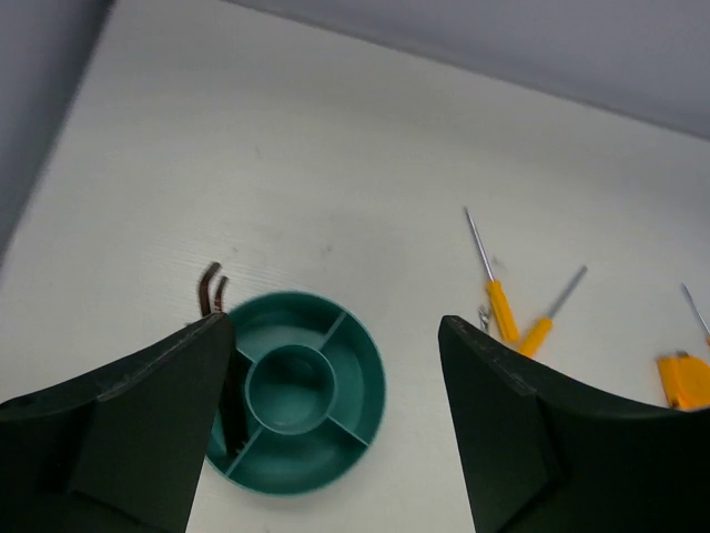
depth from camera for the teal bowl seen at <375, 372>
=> 35.2 centimeters
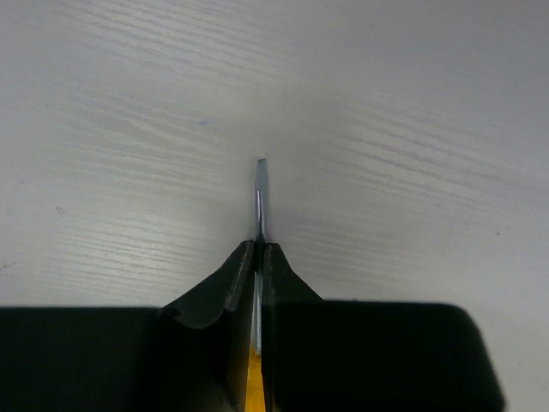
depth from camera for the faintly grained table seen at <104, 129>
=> 12.9 centimeters
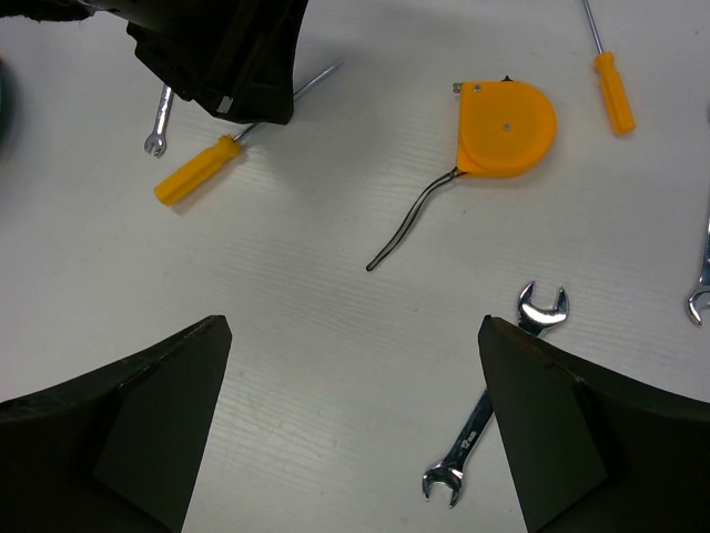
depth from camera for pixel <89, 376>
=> 9.2 centimeters
